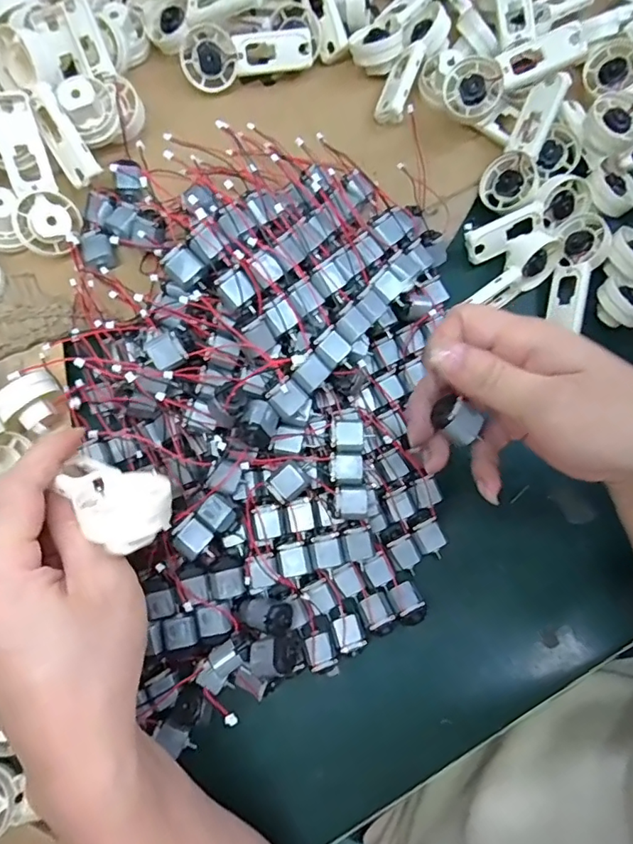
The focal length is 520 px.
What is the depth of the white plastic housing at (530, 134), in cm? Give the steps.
Edges: (567, 72), (495, 213)
True span ~ 11.1 cm
Span in pixels = sqrt((567 - 495)**2 + (213 - 72)**2) = 158 px
Distance = focal length * true span / span in pixels = 520 * 11.1 / 158 = 36.5 cm
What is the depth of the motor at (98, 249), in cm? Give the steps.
Edges: (99, 230), (99, 271)
True span ~ 2.6 cm
Span in pixels = 271 - 230 = 41 px
Distance = focal length * true span / span in pixels = 520 * 2.6 / 41 = 33.0 cm
